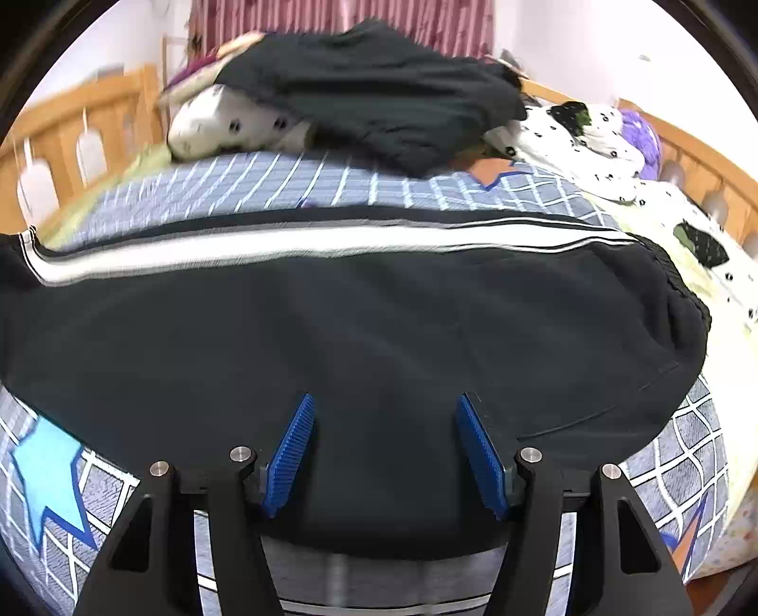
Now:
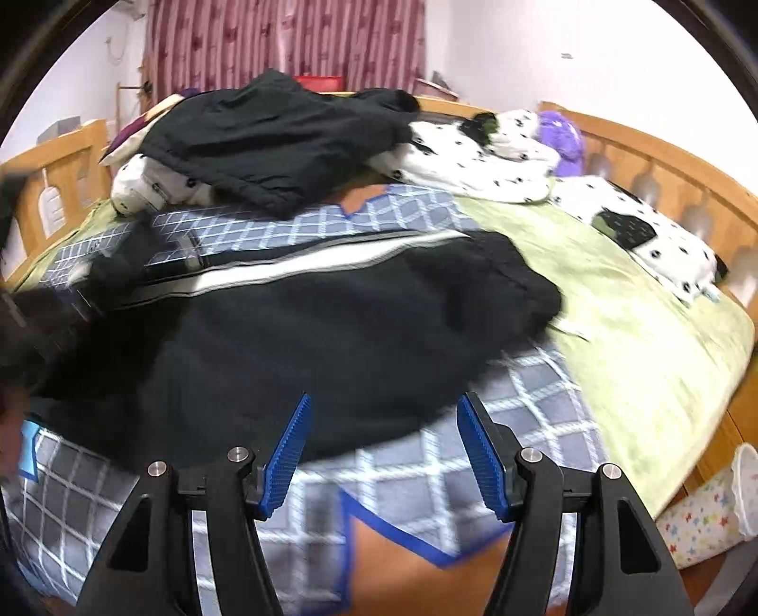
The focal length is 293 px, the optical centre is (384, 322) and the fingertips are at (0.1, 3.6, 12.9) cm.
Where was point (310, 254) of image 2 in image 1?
[493, 226]
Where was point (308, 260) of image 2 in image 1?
[491, 233]
